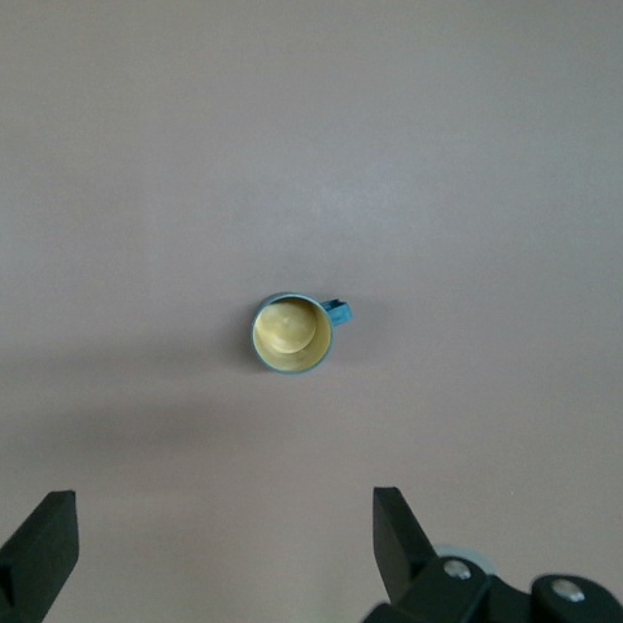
measured fingertip distance to the cup = 43.5 cm
